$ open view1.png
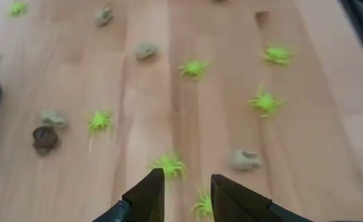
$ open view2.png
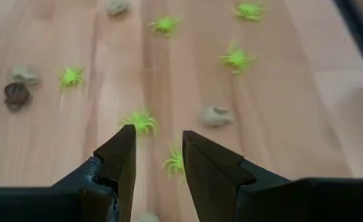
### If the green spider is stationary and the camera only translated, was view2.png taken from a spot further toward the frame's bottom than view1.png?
yes

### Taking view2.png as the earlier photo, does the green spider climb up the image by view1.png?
no

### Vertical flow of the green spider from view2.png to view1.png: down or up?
down

